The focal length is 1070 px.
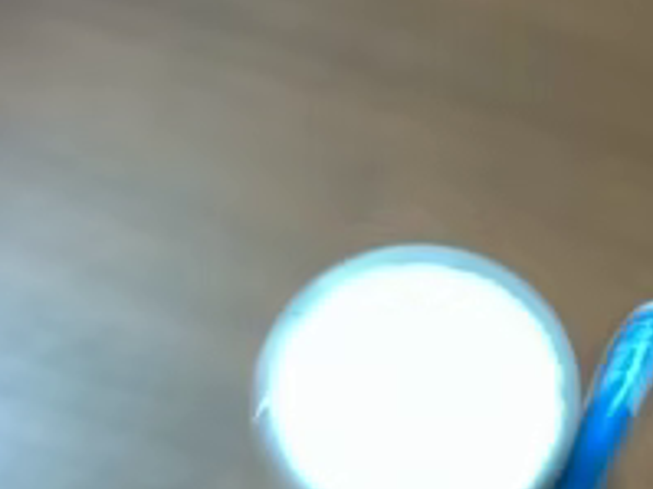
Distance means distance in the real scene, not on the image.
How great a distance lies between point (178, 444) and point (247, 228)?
8.1 centimetres

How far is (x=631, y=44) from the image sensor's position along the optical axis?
1.429ft

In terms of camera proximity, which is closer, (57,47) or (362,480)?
(362,480)

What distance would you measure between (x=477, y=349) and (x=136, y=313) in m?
0.137

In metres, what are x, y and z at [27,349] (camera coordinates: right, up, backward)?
(-0.093, -0.034, -0.381)

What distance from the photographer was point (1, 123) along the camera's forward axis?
419 millimetres

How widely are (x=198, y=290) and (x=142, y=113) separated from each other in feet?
0.245

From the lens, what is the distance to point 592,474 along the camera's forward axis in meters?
0.347

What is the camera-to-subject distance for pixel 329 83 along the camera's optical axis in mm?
427

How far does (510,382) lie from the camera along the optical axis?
0.950 ft

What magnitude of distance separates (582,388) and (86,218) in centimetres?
18.2

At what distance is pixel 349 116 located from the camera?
1.377 feet

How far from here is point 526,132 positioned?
1.367ft

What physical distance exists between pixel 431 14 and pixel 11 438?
220 millimetres

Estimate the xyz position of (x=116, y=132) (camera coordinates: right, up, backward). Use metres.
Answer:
(-0.072, 0.040, -0.417)

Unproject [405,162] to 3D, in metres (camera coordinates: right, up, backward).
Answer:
(0.031, 0.031, -0.411)

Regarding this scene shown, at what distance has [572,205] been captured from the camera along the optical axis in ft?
1.319

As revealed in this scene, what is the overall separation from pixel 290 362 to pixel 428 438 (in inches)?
1.62

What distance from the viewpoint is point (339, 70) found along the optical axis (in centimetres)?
42.9
